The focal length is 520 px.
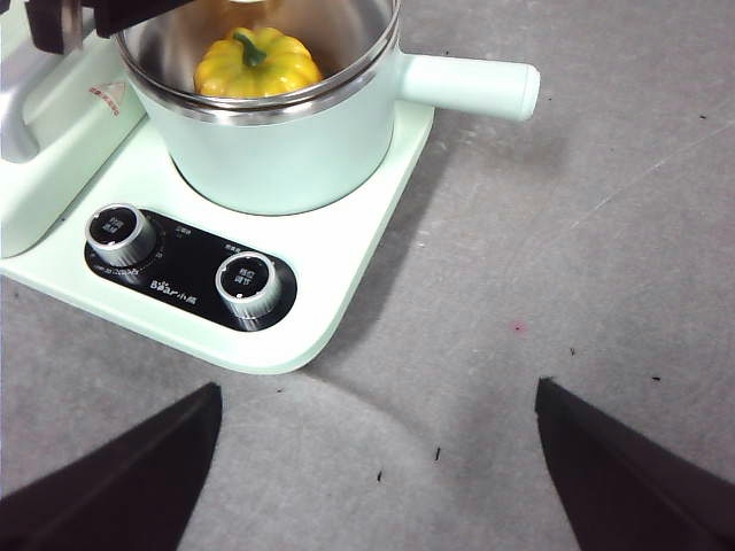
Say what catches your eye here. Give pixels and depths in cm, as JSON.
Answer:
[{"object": "steamer", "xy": [288, 150], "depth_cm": 27.8}, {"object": "pumpkin", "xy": [258, 63], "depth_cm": 31.8}]

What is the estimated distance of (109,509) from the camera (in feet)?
0.26

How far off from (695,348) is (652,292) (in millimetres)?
45

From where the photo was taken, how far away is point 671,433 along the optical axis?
320 mm

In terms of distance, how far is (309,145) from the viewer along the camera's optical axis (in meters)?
0.28

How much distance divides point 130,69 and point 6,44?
16.8 cm

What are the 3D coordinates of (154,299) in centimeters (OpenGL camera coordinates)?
(-12.8, -1.5, -29.9)

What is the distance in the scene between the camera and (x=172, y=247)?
0.32m

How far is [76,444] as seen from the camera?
31.5cm

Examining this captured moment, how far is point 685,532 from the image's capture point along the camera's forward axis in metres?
0.07

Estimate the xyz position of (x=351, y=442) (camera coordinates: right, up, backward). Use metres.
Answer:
(-0.015, -0.103, -0.317)

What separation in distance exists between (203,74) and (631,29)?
40.7 centimetres

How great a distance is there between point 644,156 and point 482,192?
0.454ft

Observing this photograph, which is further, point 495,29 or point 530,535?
point 495,29

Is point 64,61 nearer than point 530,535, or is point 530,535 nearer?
point 530,535

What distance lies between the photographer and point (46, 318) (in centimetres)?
35.3

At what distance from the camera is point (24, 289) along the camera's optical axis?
363 mm

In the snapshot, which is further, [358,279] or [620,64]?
[620,64]
